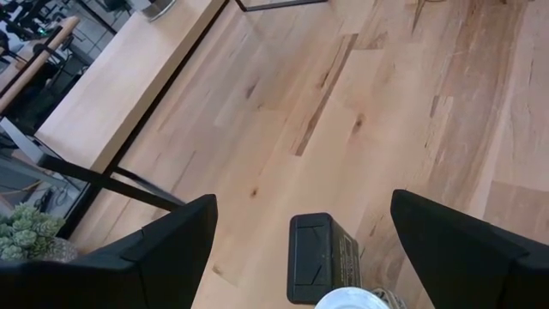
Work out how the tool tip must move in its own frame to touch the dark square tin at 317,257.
16 millimeters right, 65 millimeters down, 49 millimeters forward
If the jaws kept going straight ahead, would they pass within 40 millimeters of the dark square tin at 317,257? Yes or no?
no
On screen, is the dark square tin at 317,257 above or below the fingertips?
below
